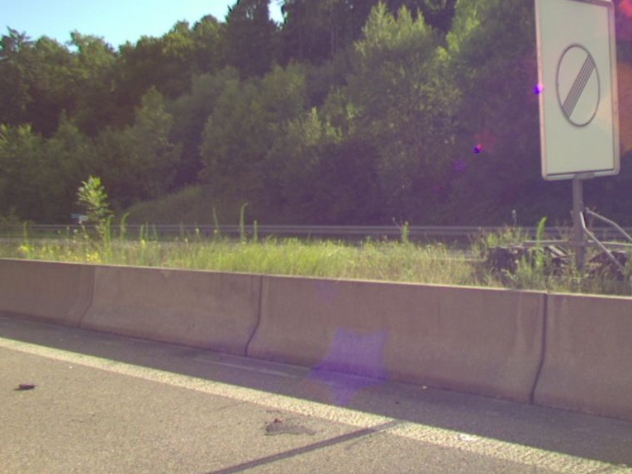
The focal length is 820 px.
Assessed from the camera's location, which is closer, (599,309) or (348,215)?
(599,309)

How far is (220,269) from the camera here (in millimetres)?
9800

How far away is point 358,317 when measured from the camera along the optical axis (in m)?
7.82

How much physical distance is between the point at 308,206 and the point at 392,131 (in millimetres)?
5746

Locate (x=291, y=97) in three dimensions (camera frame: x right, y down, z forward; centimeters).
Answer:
(-130, -751, 4547)

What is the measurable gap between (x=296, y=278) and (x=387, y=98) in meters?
28.3

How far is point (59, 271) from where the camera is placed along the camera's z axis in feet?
39.7

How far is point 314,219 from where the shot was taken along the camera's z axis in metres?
39.1

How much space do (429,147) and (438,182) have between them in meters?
1.72

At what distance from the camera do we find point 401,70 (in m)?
35.5

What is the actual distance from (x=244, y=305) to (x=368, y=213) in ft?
92.7

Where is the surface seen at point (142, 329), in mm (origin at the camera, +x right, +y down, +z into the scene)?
(-2060, 1081, 10242)

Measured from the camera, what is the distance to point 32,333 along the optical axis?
11.0 metres

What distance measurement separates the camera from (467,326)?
6.82 m

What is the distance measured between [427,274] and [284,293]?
58.7 inches

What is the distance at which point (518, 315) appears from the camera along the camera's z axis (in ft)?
21.5

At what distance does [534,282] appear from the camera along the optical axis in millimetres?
6878

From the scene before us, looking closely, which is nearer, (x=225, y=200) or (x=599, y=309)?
(x=599, y=309)

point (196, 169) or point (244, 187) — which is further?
point (196, 169)

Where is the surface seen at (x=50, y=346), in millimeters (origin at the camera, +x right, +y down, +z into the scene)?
(-3003, 1203, 9854)

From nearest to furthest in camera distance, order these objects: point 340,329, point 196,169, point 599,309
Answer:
point 599,309 → point 340,329 → point 196,169

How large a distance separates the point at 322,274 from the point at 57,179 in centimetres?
5358

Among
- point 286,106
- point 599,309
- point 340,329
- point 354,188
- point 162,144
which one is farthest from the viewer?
point 162,144
